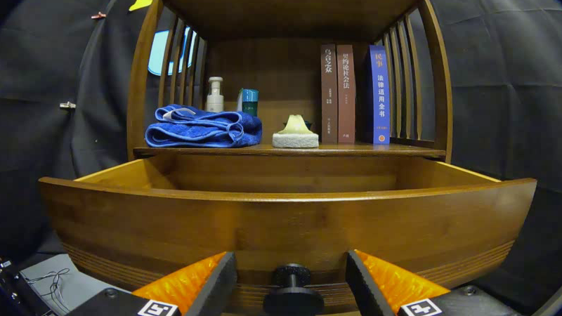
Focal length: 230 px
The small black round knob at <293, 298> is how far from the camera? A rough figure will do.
4 inches

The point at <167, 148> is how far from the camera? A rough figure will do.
13 inches

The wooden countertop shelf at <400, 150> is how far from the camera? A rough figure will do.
13 inches

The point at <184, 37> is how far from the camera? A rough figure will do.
18 inches

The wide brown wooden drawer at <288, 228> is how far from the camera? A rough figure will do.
6 inches

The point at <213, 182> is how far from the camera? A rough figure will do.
17 inches

